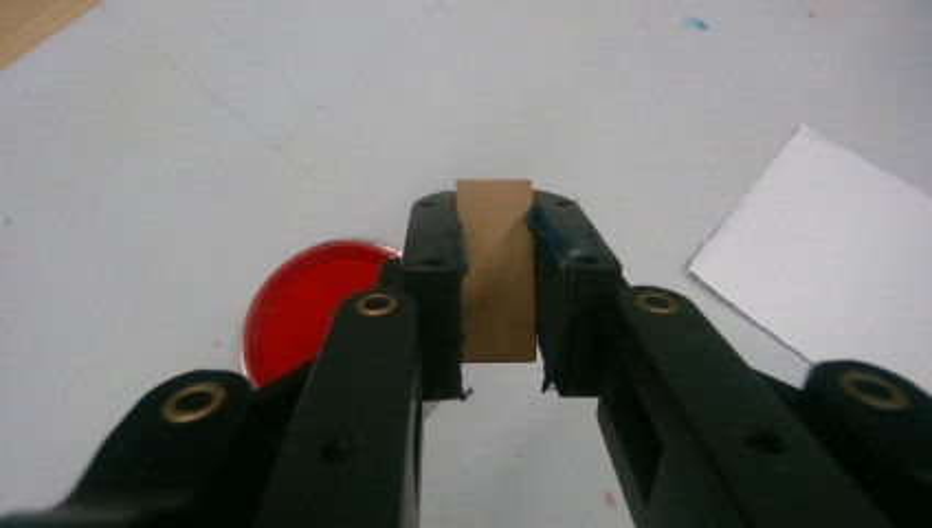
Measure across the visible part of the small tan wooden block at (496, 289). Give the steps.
Real span ≈ 4.0 cm
Edges: (495, 180), (498, 361)
Span in the image = sqrt((498 - 495)^2 + (361 - 180)^2) = 181 px
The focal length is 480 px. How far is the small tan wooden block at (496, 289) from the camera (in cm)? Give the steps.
Distance = focal length * real span / span in the image = 480 * 4.0 / 181 = 10.6 cm
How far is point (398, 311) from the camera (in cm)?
7.7
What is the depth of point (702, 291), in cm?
20.1
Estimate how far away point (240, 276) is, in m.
0.21
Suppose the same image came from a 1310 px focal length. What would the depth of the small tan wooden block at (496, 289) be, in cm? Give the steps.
Distance = focal length * real span / span in the image = 1310 * 4.0 / 181 = 29.0 cm
